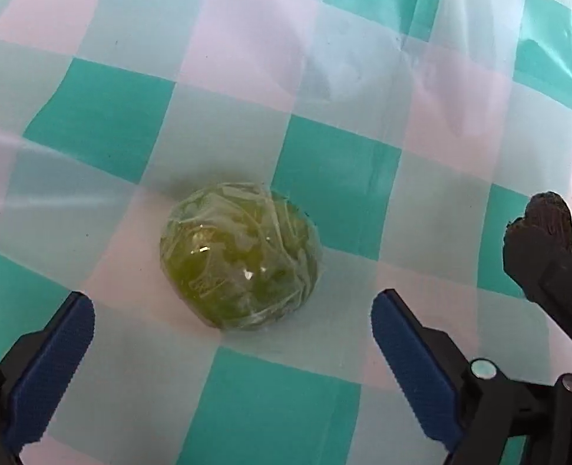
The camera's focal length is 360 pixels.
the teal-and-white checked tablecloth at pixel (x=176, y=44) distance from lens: 152 mm.
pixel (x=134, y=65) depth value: 151 mm.
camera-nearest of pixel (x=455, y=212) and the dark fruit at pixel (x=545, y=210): The dark fruit at pixel (x=545, y=210).
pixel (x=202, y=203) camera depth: 126 mm.
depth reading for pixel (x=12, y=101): 122 mm.
